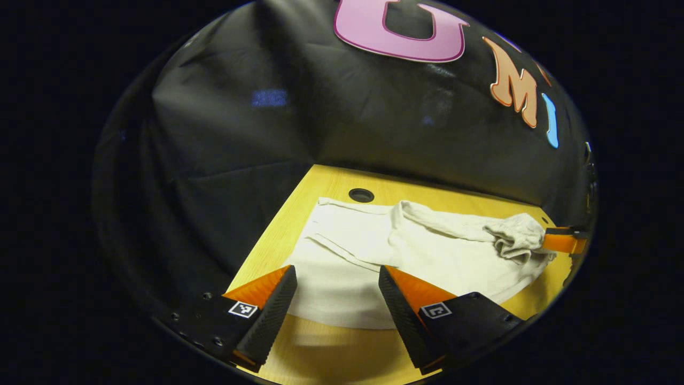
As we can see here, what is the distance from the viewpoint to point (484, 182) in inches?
15.17

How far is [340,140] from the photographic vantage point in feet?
1.23

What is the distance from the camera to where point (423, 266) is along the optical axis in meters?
0.19

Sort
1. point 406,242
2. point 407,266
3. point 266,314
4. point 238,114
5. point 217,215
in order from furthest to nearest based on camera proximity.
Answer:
point 217,215 > point 238,114 > point 406,242 > point 407,266 > point 266,314

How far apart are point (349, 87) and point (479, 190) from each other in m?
0.49

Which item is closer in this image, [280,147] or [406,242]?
[406,242]

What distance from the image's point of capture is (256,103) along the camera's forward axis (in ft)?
0.94

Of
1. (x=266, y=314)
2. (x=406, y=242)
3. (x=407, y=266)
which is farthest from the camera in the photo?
(x=406, y=242)

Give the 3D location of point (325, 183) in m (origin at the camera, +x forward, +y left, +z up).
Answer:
(0.387, 0.038, 0.031)

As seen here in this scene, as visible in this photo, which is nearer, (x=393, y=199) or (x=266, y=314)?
(x=266, y=314)

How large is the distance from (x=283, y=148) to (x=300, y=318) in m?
0.39

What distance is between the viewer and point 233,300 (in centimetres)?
6.7

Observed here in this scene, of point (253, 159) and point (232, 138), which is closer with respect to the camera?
point (232, 138)

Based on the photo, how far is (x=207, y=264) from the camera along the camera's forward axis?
30.6 centimetres

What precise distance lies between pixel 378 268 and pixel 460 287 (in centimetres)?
12.4

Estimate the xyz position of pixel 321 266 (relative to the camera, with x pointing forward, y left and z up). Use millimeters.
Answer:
(190, 25, -97)

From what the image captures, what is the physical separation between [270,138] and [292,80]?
161 mm

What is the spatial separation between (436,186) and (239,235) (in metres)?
0.59

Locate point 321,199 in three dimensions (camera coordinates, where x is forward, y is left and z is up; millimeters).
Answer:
(308, 36, -8)

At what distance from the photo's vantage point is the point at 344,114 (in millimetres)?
325

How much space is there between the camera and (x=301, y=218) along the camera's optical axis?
10.53 inches

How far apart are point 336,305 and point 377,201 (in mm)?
245

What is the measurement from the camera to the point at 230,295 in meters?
0.08
